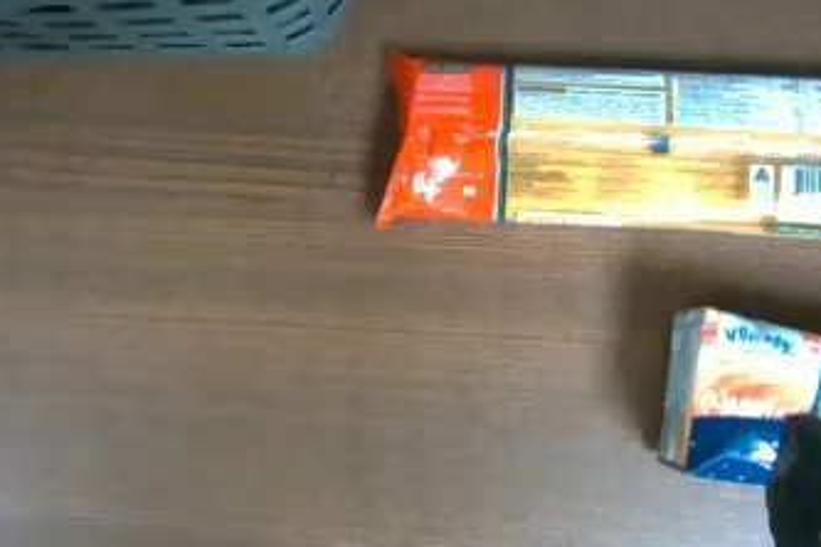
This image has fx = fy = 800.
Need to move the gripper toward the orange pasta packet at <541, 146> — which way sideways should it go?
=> right
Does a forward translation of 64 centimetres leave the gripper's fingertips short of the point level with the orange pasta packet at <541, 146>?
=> no
